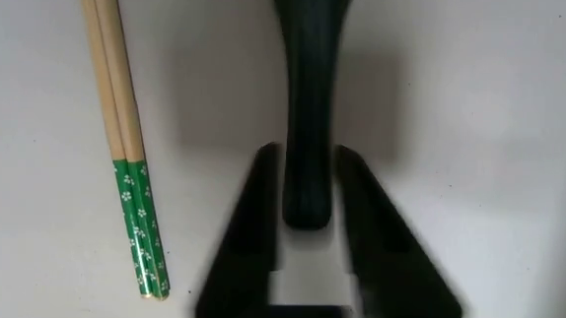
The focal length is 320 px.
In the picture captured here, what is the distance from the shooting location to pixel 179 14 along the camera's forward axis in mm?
121

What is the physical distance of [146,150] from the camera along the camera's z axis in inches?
5.52

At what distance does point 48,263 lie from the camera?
0.166 meters

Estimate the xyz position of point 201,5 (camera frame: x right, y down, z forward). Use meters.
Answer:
(-0.030, -0.057, 0.119)

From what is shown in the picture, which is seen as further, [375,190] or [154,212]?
[154,212]

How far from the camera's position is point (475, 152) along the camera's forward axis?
0.418 feet

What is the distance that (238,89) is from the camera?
0.128 metres

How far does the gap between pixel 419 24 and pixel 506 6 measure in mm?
30

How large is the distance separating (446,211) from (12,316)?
23.9 cm

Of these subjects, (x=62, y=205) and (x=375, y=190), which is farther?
(x=62, y=205)

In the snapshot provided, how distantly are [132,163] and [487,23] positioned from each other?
0.491ft

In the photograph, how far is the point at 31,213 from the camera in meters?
0.156

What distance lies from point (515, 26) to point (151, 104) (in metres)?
0.141

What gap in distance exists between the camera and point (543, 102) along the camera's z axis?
11.9cm

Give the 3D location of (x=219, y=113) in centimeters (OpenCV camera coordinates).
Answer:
(-2.6, -1.9, 13.2)

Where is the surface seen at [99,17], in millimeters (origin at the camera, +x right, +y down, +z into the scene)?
(-69, -53, 120)

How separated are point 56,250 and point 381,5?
188 mm

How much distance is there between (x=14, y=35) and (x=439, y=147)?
176 mm

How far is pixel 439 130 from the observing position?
0.414 feet

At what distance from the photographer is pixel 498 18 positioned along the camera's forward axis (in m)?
0.112

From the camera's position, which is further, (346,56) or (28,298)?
(28,298)
